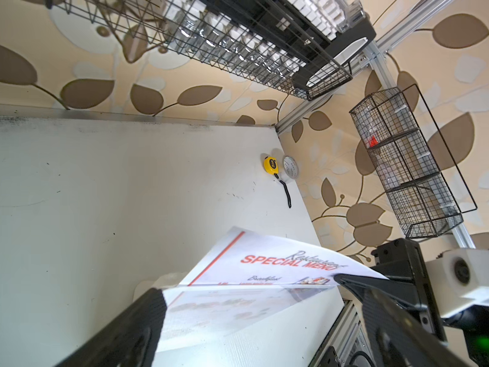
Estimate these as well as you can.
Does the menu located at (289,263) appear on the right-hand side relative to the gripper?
Yes.
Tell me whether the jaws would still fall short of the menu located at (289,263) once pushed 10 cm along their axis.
No.
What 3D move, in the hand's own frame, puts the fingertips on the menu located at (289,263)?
Right by 2.0 cm / down by 4.4 cm / forward by 6.1 cm.
